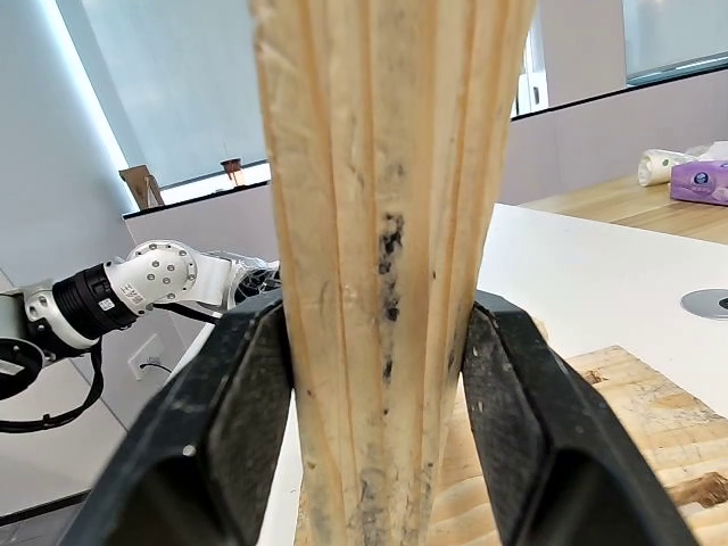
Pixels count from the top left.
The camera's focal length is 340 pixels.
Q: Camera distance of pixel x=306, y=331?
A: 7.1 cm
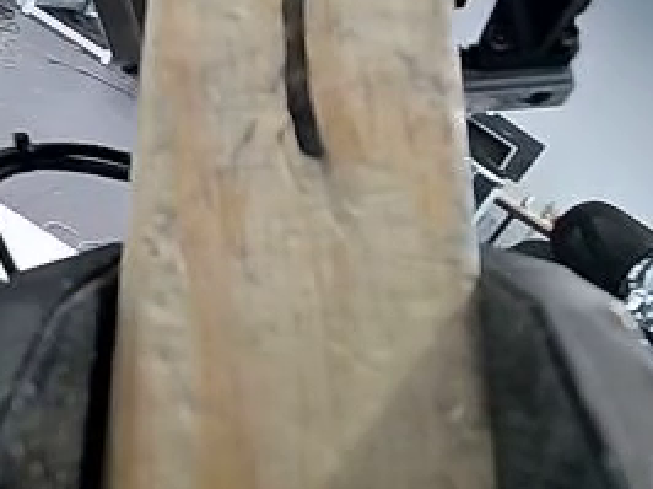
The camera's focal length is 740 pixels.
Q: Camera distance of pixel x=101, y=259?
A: 8.4 cm
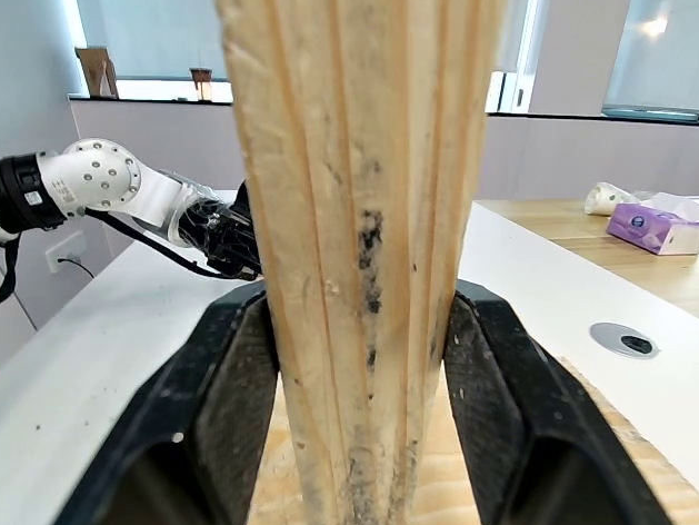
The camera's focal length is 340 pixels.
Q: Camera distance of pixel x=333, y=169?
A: 6.0 cm
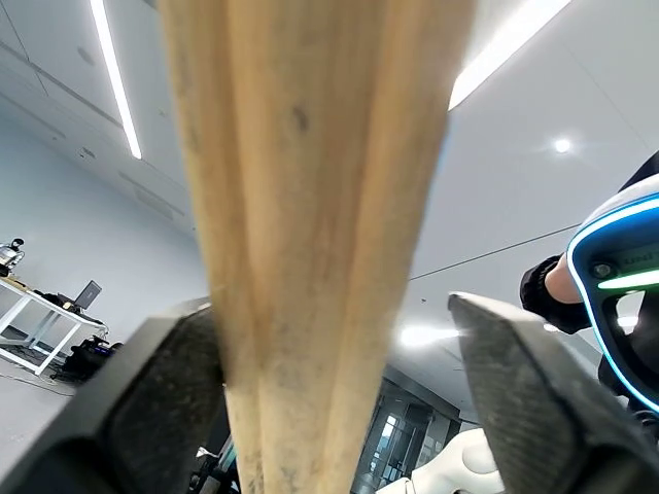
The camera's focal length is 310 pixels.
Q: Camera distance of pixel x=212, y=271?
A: 6.6 cm
